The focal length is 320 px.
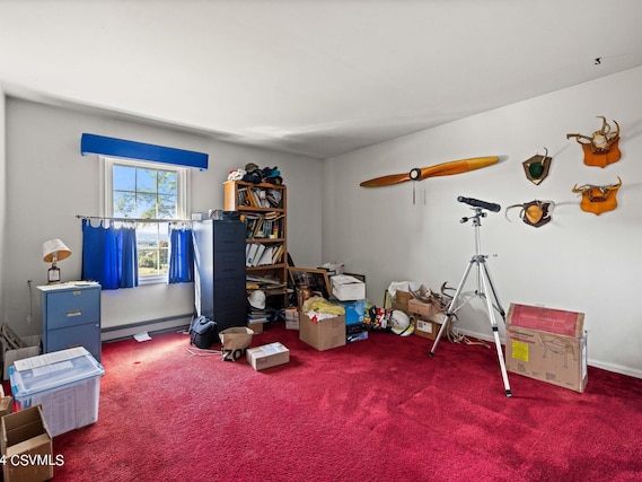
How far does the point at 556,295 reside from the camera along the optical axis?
2795 mm

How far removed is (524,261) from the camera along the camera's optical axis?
9.81 feet

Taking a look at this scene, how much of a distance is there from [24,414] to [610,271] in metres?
3.89

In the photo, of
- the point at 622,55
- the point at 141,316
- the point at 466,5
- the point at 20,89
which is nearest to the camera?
the point at 466,5

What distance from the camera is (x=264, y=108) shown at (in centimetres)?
315

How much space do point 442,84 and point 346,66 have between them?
2.83 ft

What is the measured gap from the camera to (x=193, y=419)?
1.96 m

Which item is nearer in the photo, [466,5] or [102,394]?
[466,5]

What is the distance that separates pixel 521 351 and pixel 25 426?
3.10 metres

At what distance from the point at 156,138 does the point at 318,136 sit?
6.13ft

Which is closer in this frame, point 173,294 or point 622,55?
point 622,55

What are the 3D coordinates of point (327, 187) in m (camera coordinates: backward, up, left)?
(-5.11, 0.84, -0.11)

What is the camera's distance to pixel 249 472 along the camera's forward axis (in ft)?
4.99

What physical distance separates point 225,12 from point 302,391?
241 centimetres

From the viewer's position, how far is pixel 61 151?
3178 millimetres

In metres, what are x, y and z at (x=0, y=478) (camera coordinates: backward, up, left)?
(-1.52, -1.10, 1.48)

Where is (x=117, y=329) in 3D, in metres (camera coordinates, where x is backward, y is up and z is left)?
(-3.46, -0.93, 2.16)

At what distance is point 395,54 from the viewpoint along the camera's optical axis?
2.22m

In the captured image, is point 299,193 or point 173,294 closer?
point 173,294

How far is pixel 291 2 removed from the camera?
5.64 ft

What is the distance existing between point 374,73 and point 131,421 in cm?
288

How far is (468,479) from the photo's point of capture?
1.45 metres

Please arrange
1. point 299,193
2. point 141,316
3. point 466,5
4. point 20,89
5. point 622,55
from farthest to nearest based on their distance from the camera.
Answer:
point 299,193 > point 141,316 > point 20,89 > point 622,55 > point 466,5
